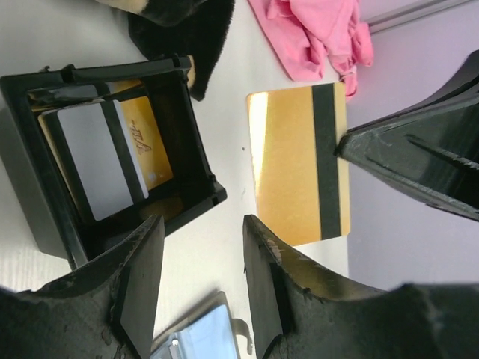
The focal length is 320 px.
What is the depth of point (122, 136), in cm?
26.4
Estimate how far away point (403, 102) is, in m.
0.69
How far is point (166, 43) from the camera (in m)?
0.33
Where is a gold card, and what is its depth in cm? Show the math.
Position in the image: (298, 123)
Edge pixels: (295, 88), (308, 242)
Size in pixels = √((308 - 295)² + (242 - 88)²) = 155 px
Actual size ≈ 8.3 cm
Depth = focal length × actual size / size in pixels = 320 × 8.3 / 155 = 17.1 cm
